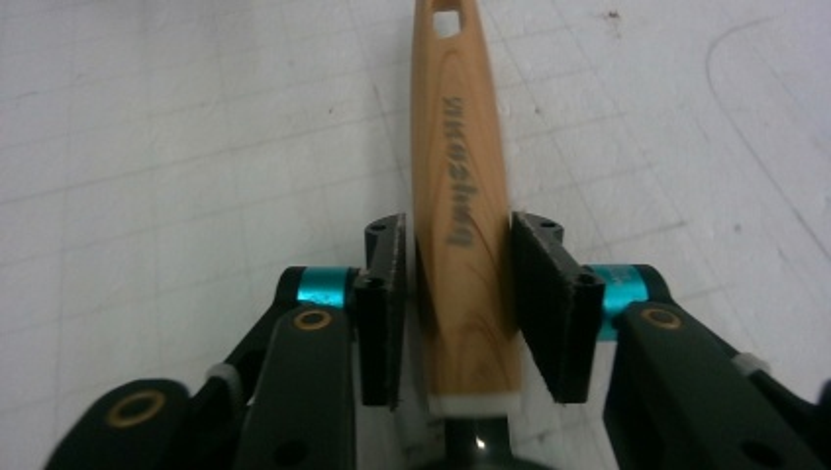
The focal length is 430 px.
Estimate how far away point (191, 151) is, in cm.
12.9
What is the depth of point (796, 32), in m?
0.15
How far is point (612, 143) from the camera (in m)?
0.13
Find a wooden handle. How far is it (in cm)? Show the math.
Location: (459, 194)
Endpoints: (416, 210), (506, 204)
Span in pixels = √((506 − 416)² + (210 − 204)²) = 90 px
Actual span ≈ 1.9 cm
Depth = focal length × actual span ÷ span in pixels = 430 × 1.9 ÷ 90 = 9.1 cm
